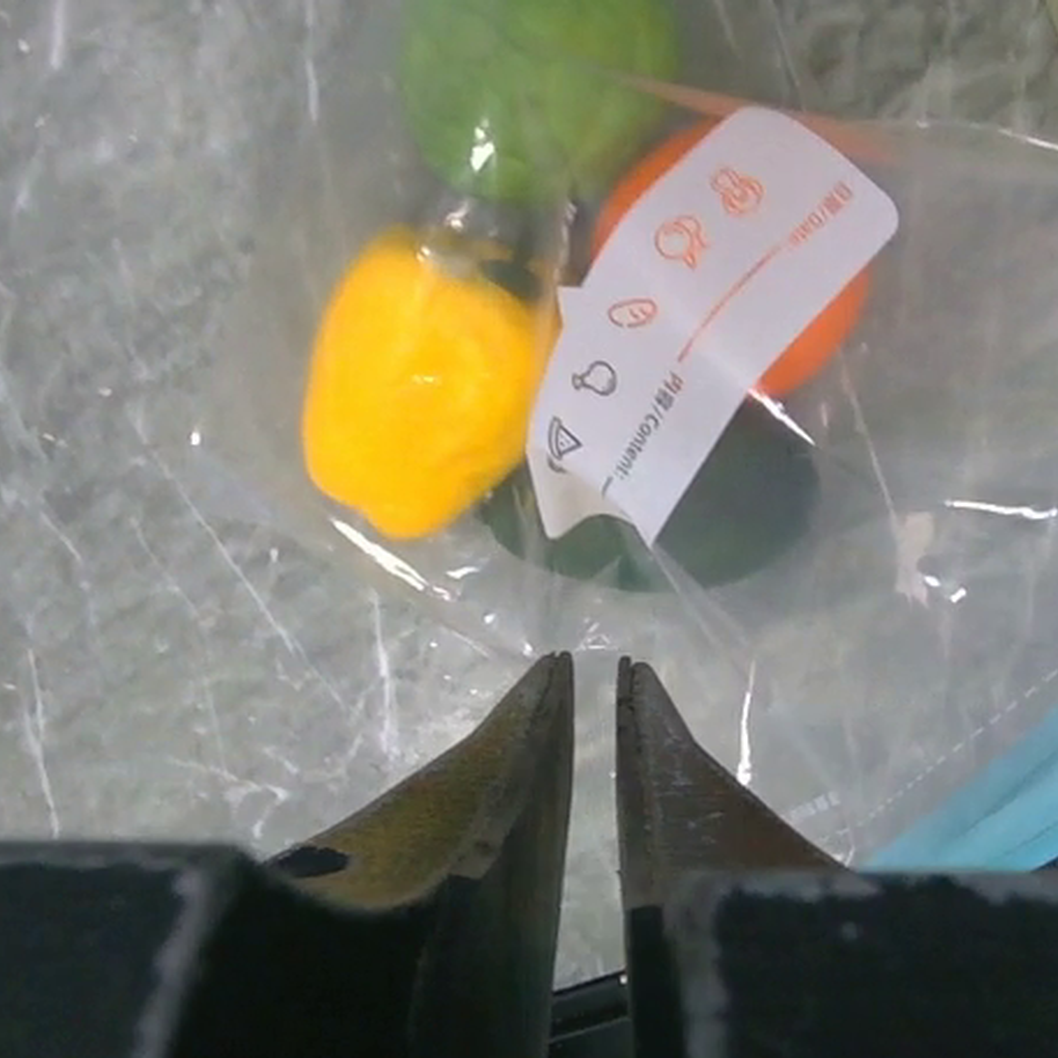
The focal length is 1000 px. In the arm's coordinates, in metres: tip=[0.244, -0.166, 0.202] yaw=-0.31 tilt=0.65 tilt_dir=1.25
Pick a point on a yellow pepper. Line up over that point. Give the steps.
Yellow pepper: at (415, 385)
Going straight down, the gripper lands at: (613, 480)
Error right in the picture ≈ -0.053 m
Error up in the picture ≈ 0.034 m
Picture right, in the arm's axes = (cos(yaw), sin(yaw)) = (cos(-0.31), sin(-0.31)) = (0.952, -0.305)
Picture up, in the arm's axes = (-sin(yaw), cos(yaw)) = (0.305, 0.952)
Move = error right · picture right + error up · picture up = -0.053 · (0.952, -0.305) + 0.034 · (0.305, 0.952) = (-0.040, 0.049) m
Goal = tip + move = (0.244, -0.166) + (-0.040, 0.049) = (0.204, -0.117) m
Distance to move = √((-0.040)² + 0.049²) = 0.063 m
Lined up already (within 0.02 m)? 0.063 ≥ 0.02, so no
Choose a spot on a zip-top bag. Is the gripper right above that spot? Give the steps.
Zip-top bag: at (1045, 394)
Going straight down, the gripper lands at: (613, 480)
Error right in the picture ≈ 0.140 m
Error up in the picture ≈ 0.030 m
Picture right, in the arm's axes = (cos(yaw), sin(yaw)) = (cos(-0.31), sin(-0.31)) = (0.952, -0.305)
Picture up, in the arm's axes = (-sin(yaw), cos(yaw)) = (0.305, 0.952)
Move = error right · picture right + error up · picture up = 0.140 · (0.952, -0.305) + 0.030 · (0.305, 0.952) = (0.142, -0.014) m
Goal = tip + move = (0.244, -0.166) + (0.142, -0.014) = (0.386, -0.180) m
Distance to move = √(0.142² + (-0.014)²) = 0.143 m
Lined up (within 0.02 m)? 0.143 ≥ 0.02, so no
